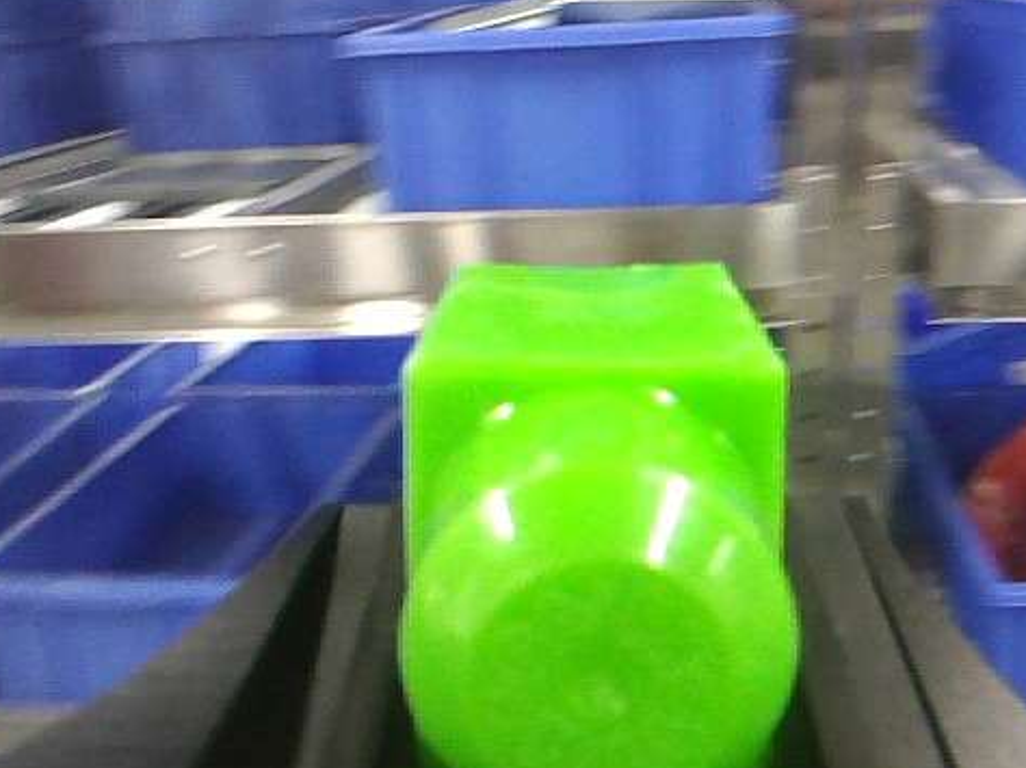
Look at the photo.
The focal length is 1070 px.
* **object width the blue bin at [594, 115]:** 0.153 m
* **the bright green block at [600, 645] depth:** 0.088 m
